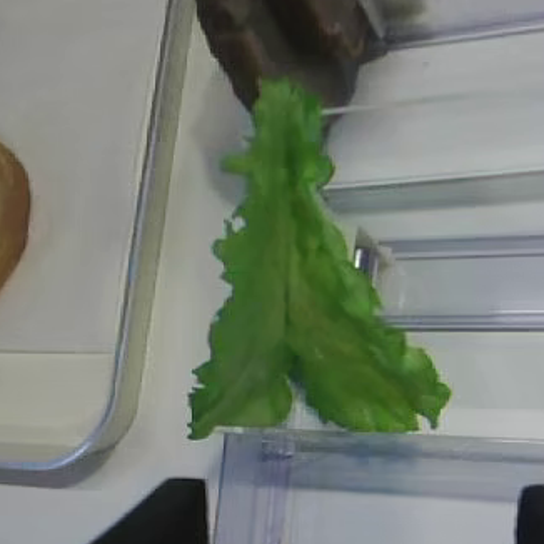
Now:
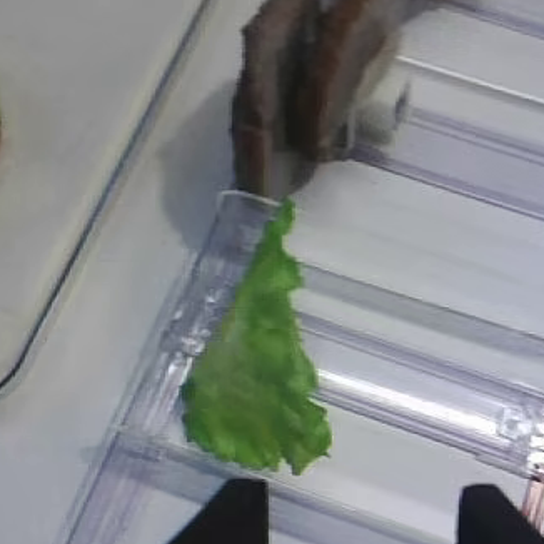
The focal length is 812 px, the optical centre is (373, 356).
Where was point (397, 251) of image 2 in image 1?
[482, 126]
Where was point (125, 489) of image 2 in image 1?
[265, 498]
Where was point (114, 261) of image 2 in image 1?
[183, 261]
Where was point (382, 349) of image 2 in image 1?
[501, 246]
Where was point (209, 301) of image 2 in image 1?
hidden
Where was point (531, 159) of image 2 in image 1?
out of view
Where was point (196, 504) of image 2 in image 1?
[345, 493]
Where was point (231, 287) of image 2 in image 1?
hidden
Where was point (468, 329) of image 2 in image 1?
out of view
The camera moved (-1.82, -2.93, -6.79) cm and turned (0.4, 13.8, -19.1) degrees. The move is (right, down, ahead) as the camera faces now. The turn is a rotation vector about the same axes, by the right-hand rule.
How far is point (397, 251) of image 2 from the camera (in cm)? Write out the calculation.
Same point in image 1: (482, 126)
Lens distortion: small
Corrected for the turn = (482, 126) rotated by (-0.4, -13.8, 19.1) degrees = (356, 151)
Disparity in y = 151 - 251 = -100 px
Pixels from centre = 151 - 356 = -205 px
Depth = (focal length * move down - pixels from centre * move ahead) / disparity = (812 * (-2.93) - (-205) * (-6.79)) / (-100) = (-2379.16 - 1391.95) / (-100) = -3771.11 / (-100) = 37.7 cm
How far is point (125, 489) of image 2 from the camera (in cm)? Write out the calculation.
Same point in image 1: (265, 498)
Lens distortion: small
Corrected for the turn = (265, 498) rotated by (-0.4, -13.8, 19.1) degrees = (13, 434)
Disparity in x = 13 - 125 = -112 px
Pixels from centre = 13 - 373 = -360 px
Depth = (focal length * move right - pixels from centre * move ahead) / disparity = (812 * (-1.82) - (-360) * (-6.79)) / (-112) = (-1477.84 - 2444.4) / (-112) = -3922.24 / (-112) = 35.0 cm
